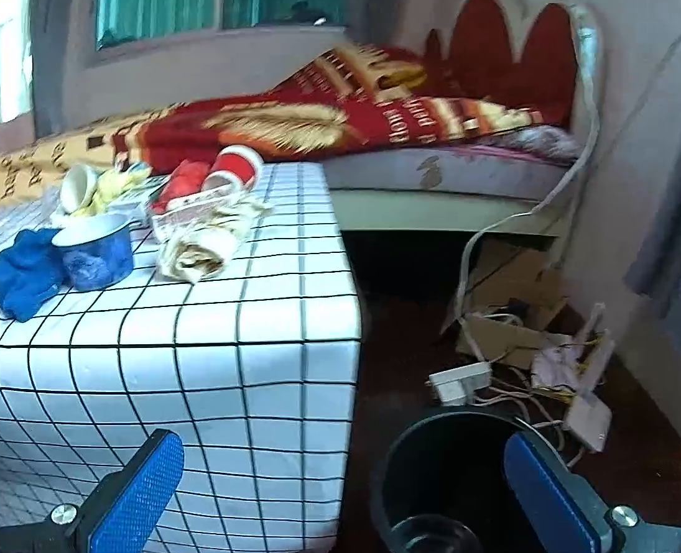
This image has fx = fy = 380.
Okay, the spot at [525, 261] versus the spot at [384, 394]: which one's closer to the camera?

The spot at [384, 394].

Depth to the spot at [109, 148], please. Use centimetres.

Its depth is about 67.8cm.

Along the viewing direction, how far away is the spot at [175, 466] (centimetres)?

It's 9.8cm away.

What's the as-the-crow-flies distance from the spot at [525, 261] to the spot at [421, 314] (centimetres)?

About 33.9cm.

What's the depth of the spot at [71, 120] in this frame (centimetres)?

About 178.7cm.

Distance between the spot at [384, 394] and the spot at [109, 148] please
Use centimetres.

Around 79.6cm, point to point.

